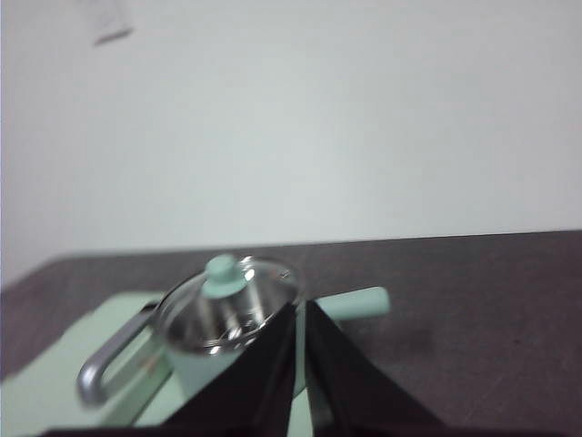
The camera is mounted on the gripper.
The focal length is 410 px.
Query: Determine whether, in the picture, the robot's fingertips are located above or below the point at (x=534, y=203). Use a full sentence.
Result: In the picture, the robot's fingertips are below the point at (x=534, y=203).
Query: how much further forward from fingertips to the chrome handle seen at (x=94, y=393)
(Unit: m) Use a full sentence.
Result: Projected onto the approach axis, the distance from the fingertips to the chrome handle seen at (x=94, y=393) comes to 0.197 metres.
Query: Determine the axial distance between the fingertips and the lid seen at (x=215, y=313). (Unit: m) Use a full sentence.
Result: In the gripper's forward direction, the gap from the tips to the lid seen at (x=215, y=313) measures 0.289 metres.
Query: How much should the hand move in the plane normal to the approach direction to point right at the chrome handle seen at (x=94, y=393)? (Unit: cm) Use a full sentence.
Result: Aligning the claw with the chrome handle seen at (x=94, y=393) in gripper coordinates takes 19.2 centimetres left and 22.3 centimetres down.
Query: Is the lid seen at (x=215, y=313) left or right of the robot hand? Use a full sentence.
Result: In this image, the lid seen at (x=215, y=313) sits on the gripper's left.
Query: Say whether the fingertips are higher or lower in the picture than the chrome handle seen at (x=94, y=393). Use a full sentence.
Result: In the picture, the fingertips appear higher than the chrome handle seen at (x=94, y=393).
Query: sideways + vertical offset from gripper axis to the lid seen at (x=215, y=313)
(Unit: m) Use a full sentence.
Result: In the gripper frame, pointing the fingers straight at the lid seen at (x=215, y=313) calls for a shift of 0.094 metres left and 0.198 metres down.
